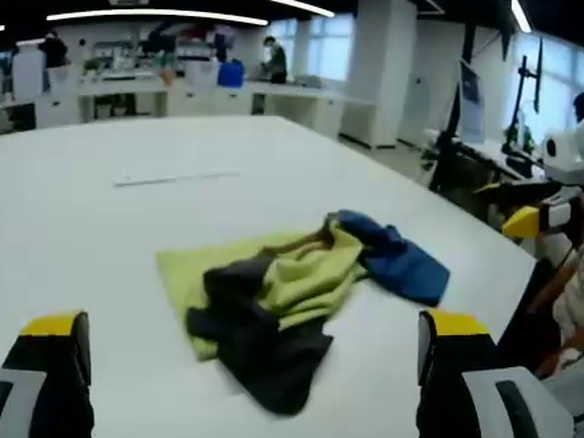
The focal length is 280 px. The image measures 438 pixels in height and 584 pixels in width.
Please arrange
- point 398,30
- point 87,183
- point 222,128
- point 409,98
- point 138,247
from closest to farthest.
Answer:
point 138,247, point 87,183, point 222,128, point 398,30, point 409,98

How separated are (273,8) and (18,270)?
6.43 metres

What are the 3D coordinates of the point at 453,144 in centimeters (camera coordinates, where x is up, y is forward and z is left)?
(20.7, 73.2, -49.4)

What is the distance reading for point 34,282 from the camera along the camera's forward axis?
22.7cm

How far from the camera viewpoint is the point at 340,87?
14.353 ft

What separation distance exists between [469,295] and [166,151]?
72.7cm

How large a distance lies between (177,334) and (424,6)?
17.231 ft

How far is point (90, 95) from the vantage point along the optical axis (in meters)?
1.68

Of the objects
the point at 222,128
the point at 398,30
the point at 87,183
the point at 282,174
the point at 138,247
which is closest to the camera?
the point at 138,247

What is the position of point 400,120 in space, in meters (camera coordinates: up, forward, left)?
(1.521, 4.129, -1.780)

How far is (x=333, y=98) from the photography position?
2968 millimetres

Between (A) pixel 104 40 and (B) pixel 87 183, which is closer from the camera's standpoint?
(B) pixel 87 183

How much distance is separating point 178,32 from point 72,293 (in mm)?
5927

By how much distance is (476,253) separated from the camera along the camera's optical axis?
1.538ft

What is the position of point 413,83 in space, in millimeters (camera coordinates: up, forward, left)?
(2182, 4039, -2110)

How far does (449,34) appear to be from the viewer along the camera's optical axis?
3.25m

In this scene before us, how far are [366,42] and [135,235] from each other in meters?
4.41

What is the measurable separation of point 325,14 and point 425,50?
201.8cm

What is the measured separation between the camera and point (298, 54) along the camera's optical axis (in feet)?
16.83

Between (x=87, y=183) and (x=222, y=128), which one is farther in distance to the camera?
(x=222, y=128)

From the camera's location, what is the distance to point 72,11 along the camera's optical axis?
2811mm

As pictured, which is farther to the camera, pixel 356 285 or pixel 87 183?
pixel 87 183

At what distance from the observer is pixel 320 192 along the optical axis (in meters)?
0.58
